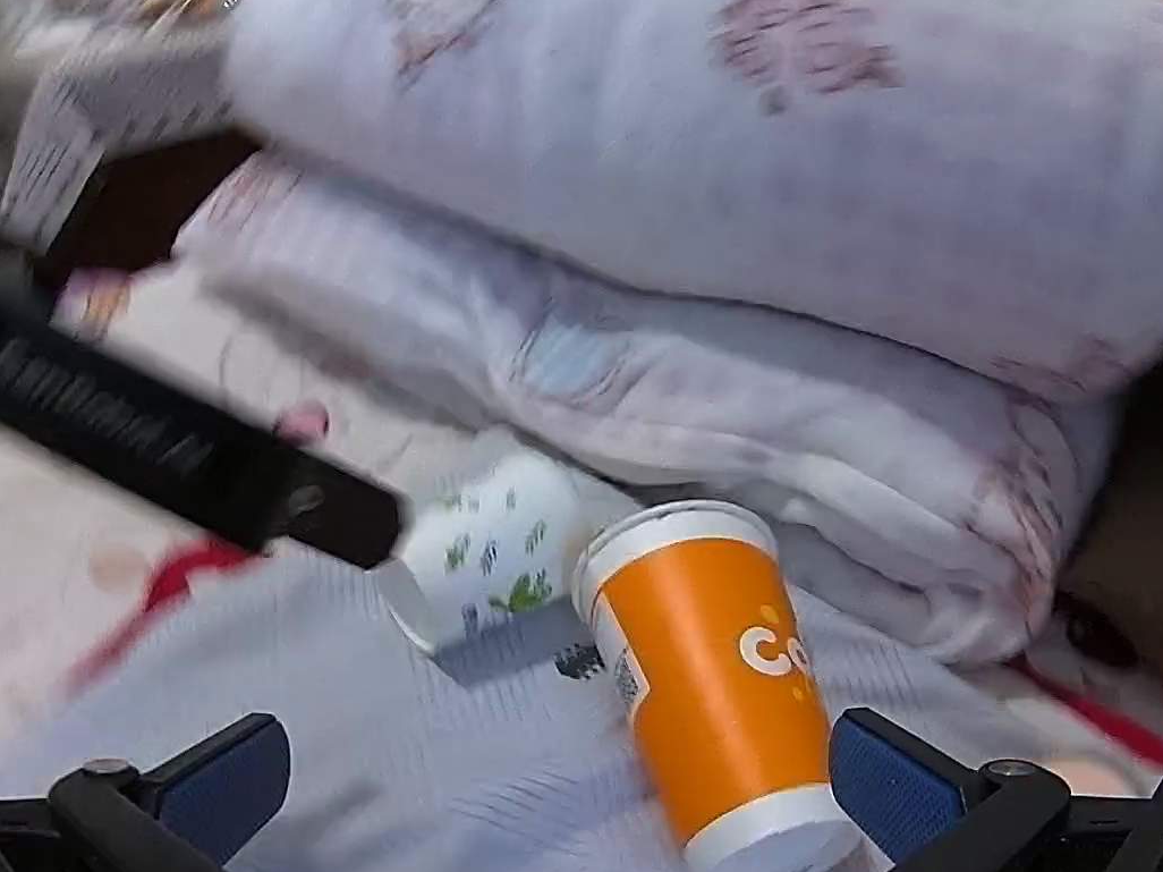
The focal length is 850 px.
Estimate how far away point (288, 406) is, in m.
0.544
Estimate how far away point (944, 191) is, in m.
0.293
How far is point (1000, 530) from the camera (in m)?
0.341
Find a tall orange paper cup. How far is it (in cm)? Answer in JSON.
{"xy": [684, 603], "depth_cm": 30.2}
